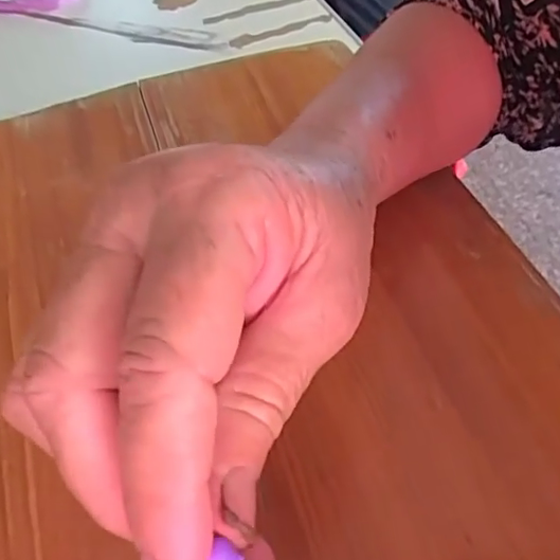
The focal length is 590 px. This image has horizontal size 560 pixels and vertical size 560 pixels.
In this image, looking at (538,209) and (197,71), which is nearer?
(197,71)

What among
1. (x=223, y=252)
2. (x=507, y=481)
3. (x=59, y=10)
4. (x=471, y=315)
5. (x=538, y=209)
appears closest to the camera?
(x=223, y=252)

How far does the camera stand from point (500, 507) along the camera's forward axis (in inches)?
7.94

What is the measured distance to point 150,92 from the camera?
1.211 feet

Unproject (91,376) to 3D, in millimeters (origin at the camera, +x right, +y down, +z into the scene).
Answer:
(-38, 19, 117)

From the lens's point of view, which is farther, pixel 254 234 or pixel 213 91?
pixel 213 91

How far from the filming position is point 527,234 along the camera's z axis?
1272 mm

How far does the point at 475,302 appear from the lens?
10.25 inches

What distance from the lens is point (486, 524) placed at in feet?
0.652

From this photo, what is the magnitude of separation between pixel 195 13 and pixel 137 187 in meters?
0.467

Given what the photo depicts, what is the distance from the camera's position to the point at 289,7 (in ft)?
1.740

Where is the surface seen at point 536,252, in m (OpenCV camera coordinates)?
(0.529, -0.057, 1.247)

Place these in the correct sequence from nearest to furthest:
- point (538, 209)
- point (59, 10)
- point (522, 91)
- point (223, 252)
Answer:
point (223, 252) → point (522, 91) → point (59, 10) → point (538, 209)

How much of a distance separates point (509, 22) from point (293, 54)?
158mm

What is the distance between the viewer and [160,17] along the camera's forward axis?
0.536 m

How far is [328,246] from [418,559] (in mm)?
116

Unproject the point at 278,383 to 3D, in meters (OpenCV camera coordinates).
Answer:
(0.000, 0.023, 0.134)

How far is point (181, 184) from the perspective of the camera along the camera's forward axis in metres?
0.123

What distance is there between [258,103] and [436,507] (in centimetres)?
25.4

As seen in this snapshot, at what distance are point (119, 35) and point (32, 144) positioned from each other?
0.223 m

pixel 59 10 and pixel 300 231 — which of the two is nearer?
pixel 300 231

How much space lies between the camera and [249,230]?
12.3cm

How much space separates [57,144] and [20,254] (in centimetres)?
8.4
